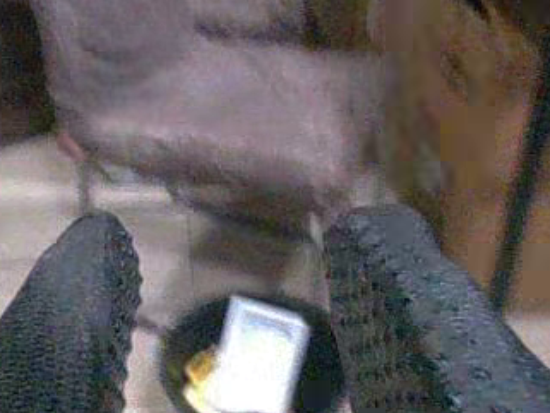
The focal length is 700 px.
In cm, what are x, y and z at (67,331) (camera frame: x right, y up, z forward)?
(-2.1, -1.2, 6.7)

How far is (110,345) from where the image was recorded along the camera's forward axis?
0.231 ft

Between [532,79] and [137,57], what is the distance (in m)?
0.576

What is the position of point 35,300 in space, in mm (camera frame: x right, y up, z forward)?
(-26, -10, 72)

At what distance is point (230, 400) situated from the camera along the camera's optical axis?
0.907 meters

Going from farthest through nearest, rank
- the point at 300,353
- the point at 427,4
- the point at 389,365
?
1. the point at 427,4
2. the point at 300,353
3. the point at 389,365

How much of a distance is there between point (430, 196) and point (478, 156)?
0.204 m

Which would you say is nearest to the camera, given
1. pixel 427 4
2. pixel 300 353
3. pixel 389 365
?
pixel 389 365

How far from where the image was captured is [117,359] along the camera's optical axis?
7.3 centimetres

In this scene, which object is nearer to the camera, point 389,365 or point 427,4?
point 389,365

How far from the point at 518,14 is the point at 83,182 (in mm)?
681

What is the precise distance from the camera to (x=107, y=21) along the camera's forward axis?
103.8 centimetres

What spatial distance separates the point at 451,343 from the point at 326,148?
0.874 m

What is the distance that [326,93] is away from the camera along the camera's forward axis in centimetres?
105.9

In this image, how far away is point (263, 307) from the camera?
3.018 feet

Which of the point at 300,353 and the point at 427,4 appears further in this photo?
the point at 427,4

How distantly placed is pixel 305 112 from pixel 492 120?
0.847 feet

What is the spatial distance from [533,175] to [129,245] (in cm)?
87.5

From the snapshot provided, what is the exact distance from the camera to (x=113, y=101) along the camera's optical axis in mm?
1035

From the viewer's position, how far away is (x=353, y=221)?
0.094 meters

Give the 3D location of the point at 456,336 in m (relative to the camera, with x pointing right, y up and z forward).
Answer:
(0.017, -0.012, 0.070)

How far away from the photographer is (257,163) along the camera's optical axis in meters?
0.928
